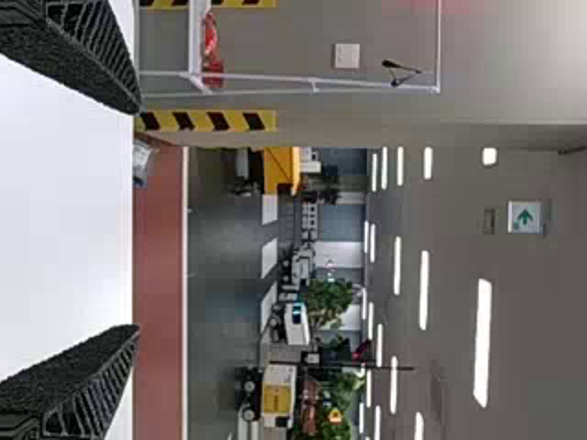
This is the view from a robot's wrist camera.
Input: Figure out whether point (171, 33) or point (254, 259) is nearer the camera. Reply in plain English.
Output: point (171, 33)
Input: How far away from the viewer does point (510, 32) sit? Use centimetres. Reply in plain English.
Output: About 193 cm from the camera.
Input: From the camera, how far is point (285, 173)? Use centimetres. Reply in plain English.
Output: Depth: 470 cm.
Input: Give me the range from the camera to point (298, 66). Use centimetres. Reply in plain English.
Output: Close to 204 cm.
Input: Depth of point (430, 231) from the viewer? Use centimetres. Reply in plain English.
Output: The depth is 617 cm.
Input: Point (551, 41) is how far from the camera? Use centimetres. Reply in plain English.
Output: About 191 cm.
